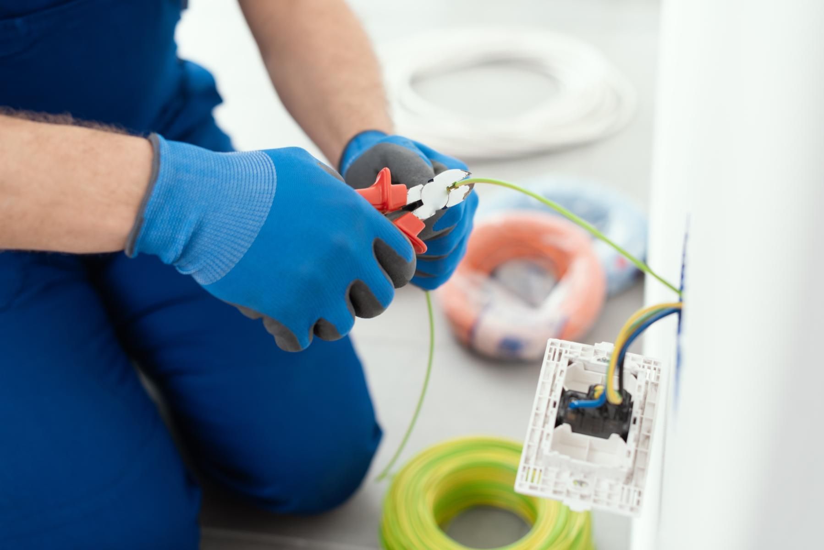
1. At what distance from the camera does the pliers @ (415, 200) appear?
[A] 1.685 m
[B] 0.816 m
B
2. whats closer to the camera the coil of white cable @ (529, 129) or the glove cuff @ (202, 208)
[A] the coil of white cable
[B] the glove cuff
B
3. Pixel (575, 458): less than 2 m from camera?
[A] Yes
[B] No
A
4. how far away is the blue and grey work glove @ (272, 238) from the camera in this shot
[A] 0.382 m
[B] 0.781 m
B
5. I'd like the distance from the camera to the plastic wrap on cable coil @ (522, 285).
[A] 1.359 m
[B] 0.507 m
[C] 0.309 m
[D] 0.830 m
A
